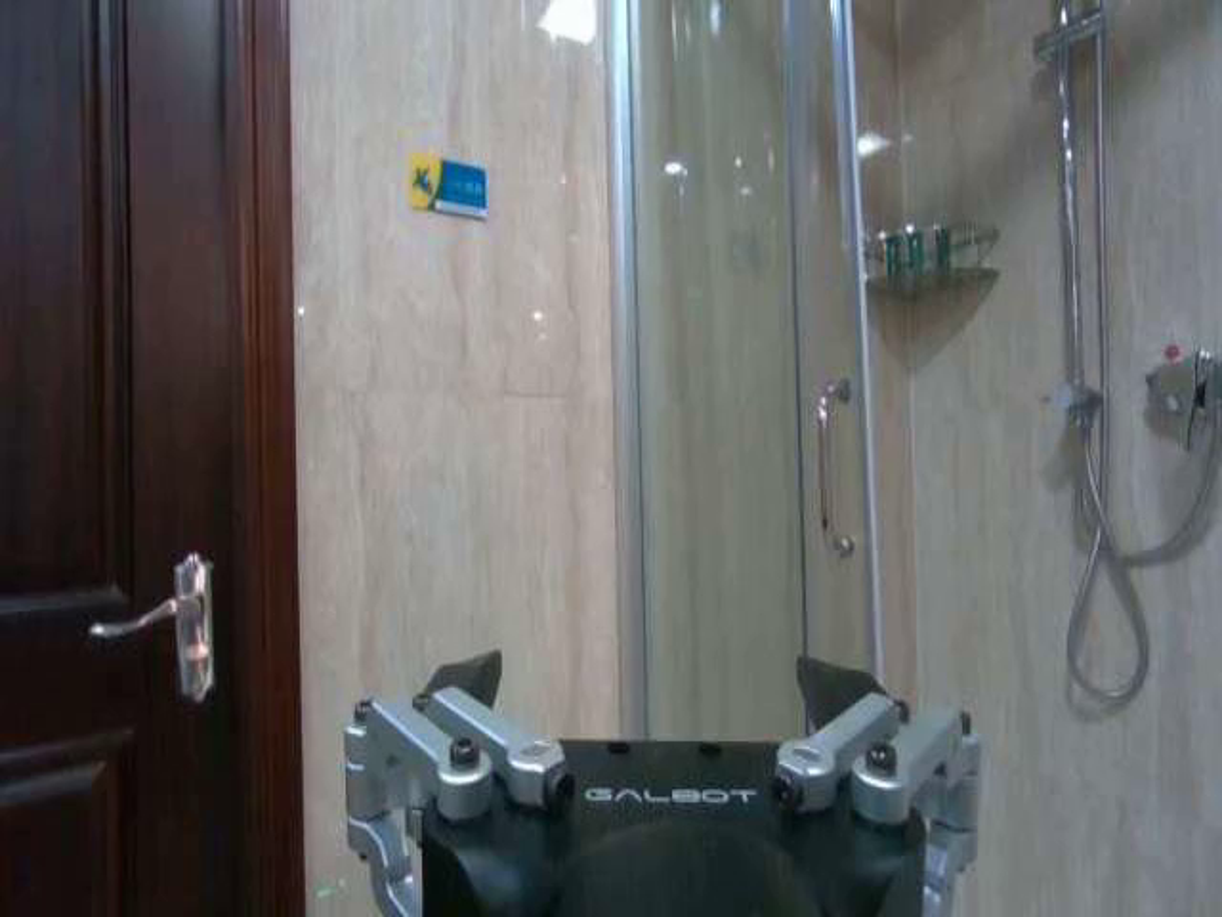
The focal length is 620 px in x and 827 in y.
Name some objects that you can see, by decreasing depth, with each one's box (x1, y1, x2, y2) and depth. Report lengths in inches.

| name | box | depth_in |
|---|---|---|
| small green bottle | [884, 235, 903, 279] | 56.7 |
| small green bottle | [905, 225, 924, 275] | 56.2 |
| glass corner shelf | [865, 224, 999, 300] | 56.2 |
| silver shower hose | [1065, 32, 1222, 707] | 47.3 |
| blue and yellow sign | [409, 155, 487, 220] | 36.6 |
| glass shower door | [628, 0, 869, 739] | 33.5 |
| dark wooden door | [0, 0, 244, 917] | 31.3 |
| glass shower door | [787, 0, 886, 672] | 29.7 |

